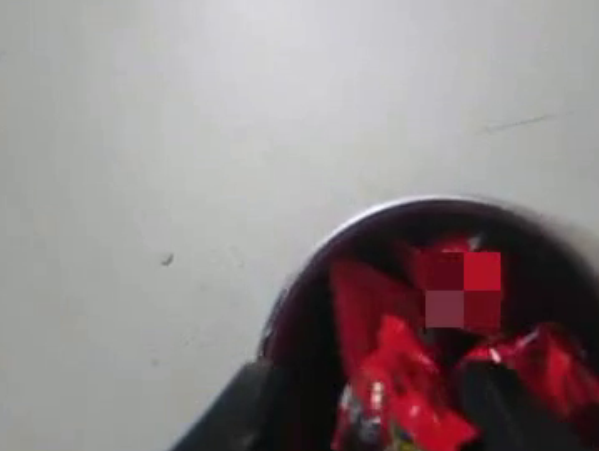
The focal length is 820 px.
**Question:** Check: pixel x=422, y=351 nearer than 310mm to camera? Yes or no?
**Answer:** yes

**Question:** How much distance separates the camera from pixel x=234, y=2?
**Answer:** about 260mm

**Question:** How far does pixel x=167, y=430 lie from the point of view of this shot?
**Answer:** about 251mm

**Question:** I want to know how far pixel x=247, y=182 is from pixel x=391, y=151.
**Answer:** about 47mm

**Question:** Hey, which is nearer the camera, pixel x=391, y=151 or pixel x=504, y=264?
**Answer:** pixel x=504, y=264

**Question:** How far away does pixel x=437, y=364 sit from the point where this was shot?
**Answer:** about 129mm

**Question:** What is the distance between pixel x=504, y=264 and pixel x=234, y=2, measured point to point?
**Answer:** about 158mm

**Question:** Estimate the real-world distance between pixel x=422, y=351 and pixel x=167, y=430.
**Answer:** about 139mm

